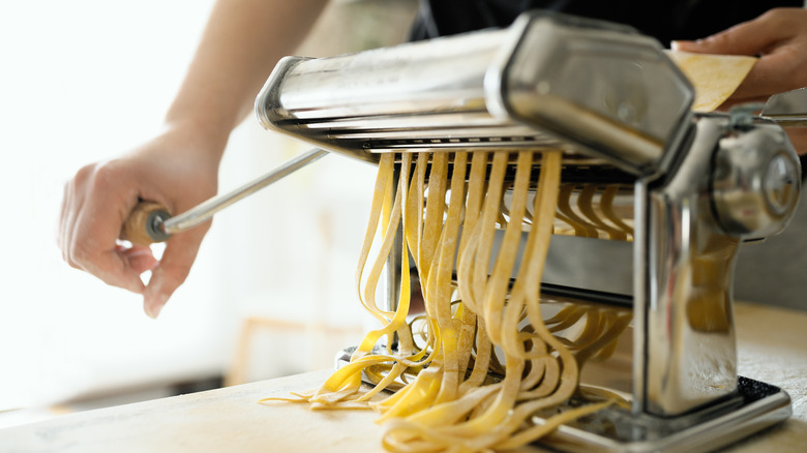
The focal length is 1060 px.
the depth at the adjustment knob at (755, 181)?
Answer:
45.6 cm
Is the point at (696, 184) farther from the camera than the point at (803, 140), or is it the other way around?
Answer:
the point at (803, 140)
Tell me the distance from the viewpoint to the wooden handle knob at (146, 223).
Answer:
60.7 cm
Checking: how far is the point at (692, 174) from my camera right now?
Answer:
45.8 cm
